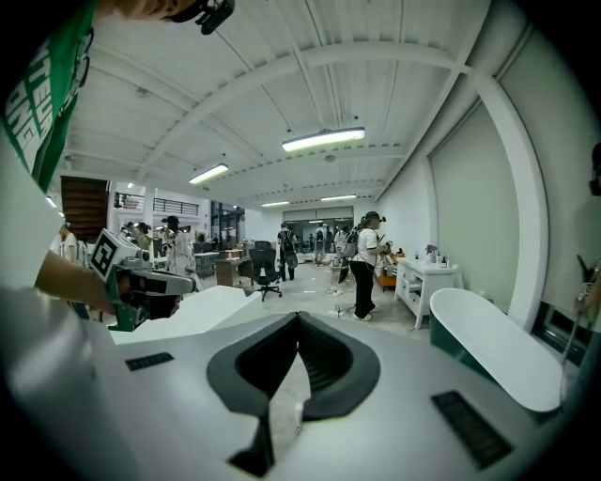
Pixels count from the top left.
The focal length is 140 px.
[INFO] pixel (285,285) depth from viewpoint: 3.48 meters
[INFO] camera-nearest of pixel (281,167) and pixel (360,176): pixel (281,167)
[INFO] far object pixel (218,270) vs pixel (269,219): pixel (269,219)
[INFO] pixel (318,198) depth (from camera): 4.65 meters
